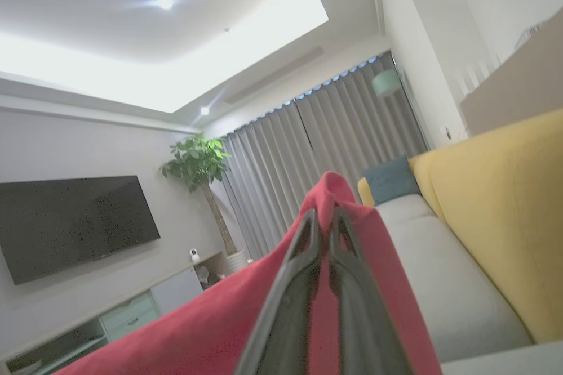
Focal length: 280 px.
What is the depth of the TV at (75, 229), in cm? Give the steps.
True size ≈ 70.7 cm
Edge pixels: (59, 180), (86, 262)
Size in pixels = √((86 − 59)² + (262 − 180)²) = 86 px
Depth = focal length × true size ÷ size in pixels = 280 × 70.7 ÷ 86 = 230.2 cm
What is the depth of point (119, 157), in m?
2.876
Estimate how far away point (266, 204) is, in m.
4.202
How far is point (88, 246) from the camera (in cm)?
221.1
